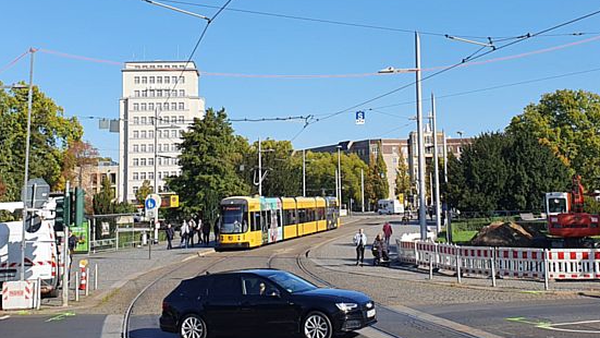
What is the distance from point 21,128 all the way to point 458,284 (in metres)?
52.8

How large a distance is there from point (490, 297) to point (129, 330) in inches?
402

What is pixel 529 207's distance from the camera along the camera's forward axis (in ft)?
210

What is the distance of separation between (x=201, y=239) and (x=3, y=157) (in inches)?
679

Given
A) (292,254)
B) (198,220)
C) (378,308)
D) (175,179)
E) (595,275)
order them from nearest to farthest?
1. (378,308)
2. (595,275)
3. (292,254)
4. (198,220)
5. (175,179)

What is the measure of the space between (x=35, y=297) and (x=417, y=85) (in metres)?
19.7

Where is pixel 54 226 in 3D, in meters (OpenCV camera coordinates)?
(-6.92, 1.61, 20.22)

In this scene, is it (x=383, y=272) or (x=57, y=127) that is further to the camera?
(x=57, y=127)

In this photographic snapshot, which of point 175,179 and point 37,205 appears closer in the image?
point 37,205

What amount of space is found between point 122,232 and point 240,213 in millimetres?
10192

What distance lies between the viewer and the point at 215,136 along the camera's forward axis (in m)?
66.0

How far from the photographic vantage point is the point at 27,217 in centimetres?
2257

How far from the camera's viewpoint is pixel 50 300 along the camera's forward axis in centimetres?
2189

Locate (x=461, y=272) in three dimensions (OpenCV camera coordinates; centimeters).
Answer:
(609, 389, 2729)

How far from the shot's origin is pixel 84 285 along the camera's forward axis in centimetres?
2288

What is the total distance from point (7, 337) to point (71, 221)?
597cm

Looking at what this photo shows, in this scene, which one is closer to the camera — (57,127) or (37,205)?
(37,205)

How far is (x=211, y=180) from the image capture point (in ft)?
210

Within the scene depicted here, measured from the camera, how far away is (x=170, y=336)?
14300mm

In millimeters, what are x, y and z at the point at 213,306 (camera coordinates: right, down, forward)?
(-1595, 2553, 13312)

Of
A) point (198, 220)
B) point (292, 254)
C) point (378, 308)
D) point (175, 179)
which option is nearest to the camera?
point (378, 308)

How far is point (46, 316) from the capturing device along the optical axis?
18.3 metres

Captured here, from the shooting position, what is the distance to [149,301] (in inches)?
828
